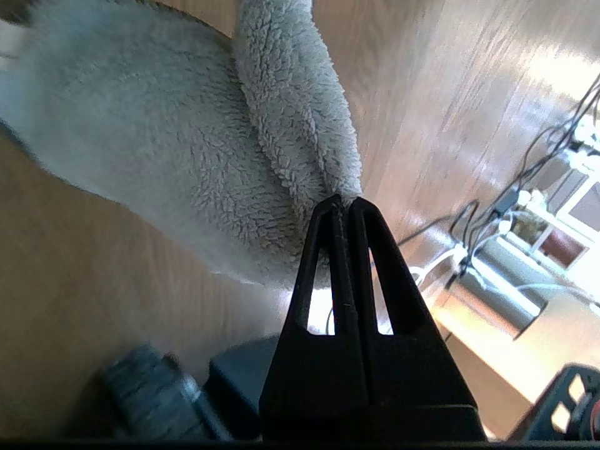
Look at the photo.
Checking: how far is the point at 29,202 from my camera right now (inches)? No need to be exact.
11
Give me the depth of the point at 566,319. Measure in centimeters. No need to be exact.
133
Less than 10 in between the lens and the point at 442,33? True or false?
false
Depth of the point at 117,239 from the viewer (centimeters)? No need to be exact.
34
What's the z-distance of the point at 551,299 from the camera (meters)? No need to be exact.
1.33
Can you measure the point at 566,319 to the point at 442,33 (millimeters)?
1234
